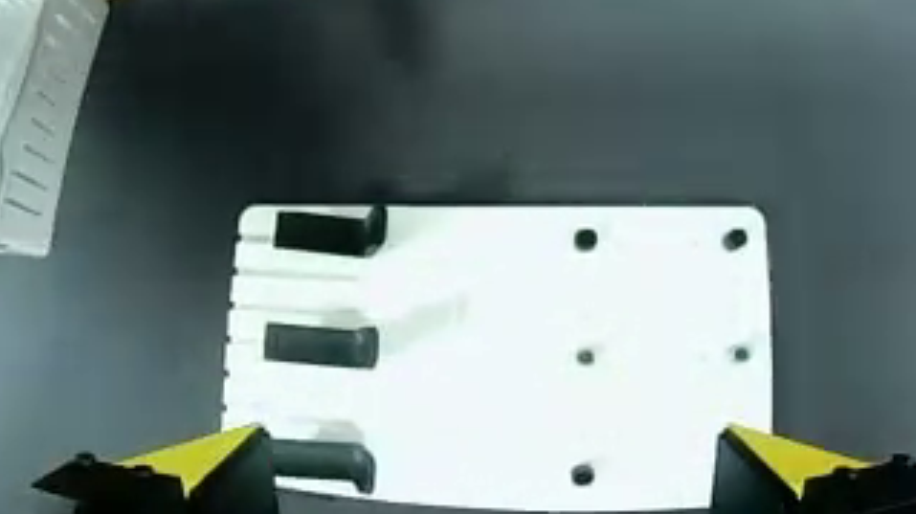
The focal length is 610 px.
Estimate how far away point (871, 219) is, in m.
0.32
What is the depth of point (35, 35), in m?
0.31
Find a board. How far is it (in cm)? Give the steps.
Position in the image: (524, 346)
Opposite edges: (495, 508), (499, 207)
Span in the image = √((499 - 495)² + (508 - 207)²) = 301 px
Actual span ≈ 15.9 cm
Depth = focal length · actual span / span in the image = 610 · 15.9 / 301 = 32.2 cm
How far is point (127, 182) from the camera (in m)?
0.36
